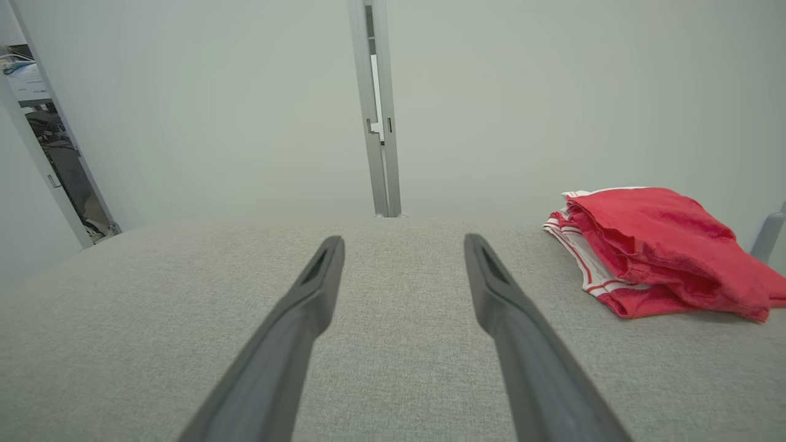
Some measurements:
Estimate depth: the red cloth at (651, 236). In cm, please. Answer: 27.8 cm
